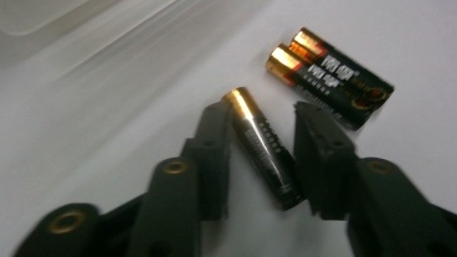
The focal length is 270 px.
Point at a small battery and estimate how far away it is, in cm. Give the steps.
Location: (271, 158)
Edge pixels: (227, 93), (300, 201)
Size in pixels = √((300 - 227)² + (201 - 93)²) = 130 px
Real size ≈ 4.7 cm
Distance = focal length · real size / size in pixels = 270 · 4.7 / 130 = 9.8 cm
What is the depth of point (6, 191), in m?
0.10
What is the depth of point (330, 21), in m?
0.15
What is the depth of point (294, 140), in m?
0.09
